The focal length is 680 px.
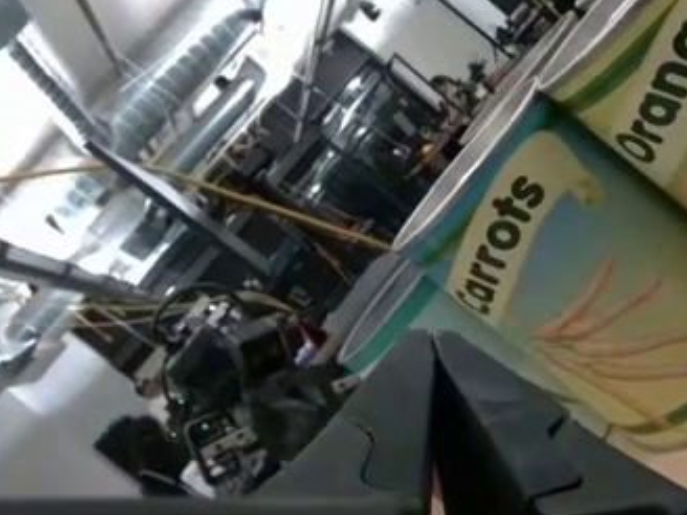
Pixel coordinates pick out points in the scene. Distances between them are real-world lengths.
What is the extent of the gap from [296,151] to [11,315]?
2.198 meters

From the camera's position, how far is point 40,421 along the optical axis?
4512 millimetres

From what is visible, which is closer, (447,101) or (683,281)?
(683,281)

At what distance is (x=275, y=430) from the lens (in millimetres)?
570

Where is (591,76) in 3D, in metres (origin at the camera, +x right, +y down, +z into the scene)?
(0.060, -0.044, 0.160)

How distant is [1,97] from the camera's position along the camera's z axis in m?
3.862

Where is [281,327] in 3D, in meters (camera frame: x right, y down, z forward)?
(-0.057, 0.065, 0.634)

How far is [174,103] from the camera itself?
489.3 centimetres

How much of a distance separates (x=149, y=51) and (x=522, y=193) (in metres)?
5.076

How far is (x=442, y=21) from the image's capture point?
16.556ft

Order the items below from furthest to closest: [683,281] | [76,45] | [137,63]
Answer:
[137,63] > [76,45] > [683,281]

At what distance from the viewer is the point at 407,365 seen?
9.0cm

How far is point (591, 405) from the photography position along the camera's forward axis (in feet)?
0.670

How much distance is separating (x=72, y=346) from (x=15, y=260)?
0.940 m

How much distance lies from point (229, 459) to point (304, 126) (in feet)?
15.035

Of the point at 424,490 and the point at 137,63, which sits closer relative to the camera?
the point at 424,490

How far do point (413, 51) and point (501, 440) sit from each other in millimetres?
5267

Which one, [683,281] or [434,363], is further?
[683,281]

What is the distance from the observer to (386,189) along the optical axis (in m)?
5.032

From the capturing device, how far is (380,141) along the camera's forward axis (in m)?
5.044

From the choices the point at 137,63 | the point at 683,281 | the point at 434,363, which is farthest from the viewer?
the point at 137,63

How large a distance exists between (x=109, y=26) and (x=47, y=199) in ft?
3.963

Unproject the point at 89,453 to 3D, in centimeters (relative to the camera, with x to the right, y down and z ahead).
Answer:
(-167.9, 129.3, 458.3)
